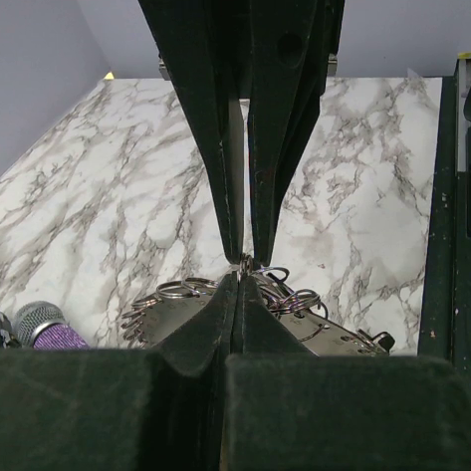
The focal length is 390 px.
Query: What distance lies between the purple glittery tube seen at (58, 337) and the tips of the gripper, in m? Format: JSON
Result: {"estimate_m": 0.323}
